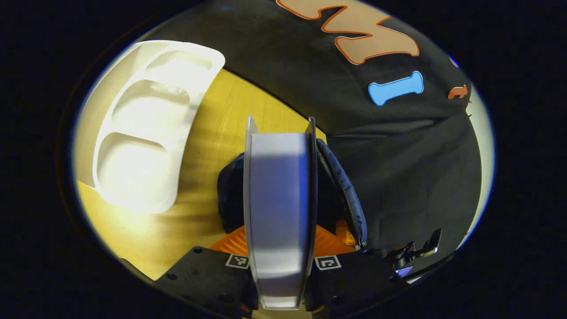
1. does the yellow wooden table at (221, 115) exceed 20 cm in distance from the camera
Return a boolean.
true
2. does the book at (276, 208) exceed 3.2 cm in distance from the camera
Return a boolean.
true
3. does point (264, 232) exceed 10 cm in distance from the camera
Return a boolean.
false
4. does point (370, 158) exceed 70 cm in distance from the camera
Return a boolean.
false
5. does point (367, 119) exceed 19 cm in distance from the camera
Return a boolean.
true
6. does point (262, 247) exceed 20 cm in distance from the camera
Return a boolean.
false
